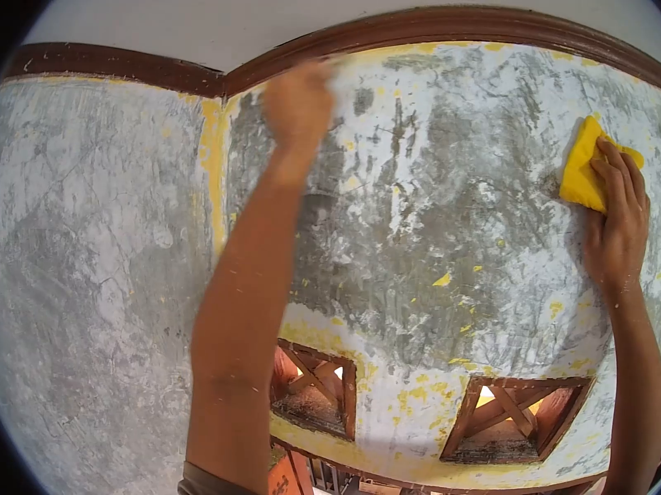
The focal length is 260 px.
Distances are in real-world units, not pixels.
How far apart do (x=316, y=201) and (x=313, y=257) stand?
71mm

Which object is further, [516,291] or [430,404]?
[430,404]

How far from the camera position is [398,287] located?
0.917ft

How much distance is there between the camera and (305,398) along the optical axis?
460mm

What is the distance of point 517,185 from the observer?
200 millimetres

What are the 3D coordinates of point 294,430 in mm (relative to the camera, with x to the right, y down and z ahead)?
(-84, 383, 427)

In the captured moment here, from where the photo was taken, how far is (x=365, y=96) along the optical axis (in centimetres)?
26.0

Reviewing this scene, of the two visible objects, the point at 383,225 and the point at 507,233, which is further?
the point at 383,225

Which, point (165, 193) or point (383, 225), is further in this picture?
point (165, 193)

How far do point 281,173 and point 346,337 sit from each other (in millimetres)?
221

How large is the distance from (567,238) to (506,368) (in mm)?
169

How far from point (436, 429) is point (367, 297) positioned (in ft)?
0.773

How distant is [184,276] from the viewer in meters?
0.347

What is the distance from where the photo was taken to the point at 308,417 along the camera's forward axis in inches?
16.04

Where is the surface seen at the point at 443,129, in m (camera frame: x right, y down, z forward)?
(0.116, -0.125, 0.228)

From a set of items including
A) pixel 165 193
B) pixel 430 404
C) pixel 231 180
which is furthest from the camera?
pixel 231 180

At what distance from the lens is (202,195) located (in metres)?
0.370

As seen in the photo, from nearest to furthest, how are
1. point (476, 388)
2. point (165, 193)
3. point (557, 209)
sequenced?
1. point (557, 209)
2. point (476, 388)
3. point (165, 193)

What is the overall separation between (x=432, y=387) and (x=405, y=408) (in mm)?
60

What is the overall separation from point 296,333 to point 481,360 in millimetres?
260

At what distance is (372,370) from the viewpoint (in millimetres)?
313

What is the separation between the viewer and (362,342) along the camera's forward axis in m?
0.312

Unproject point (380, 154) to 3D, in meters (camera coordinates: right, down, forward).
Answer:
(0.054, -0.104, 0.266)
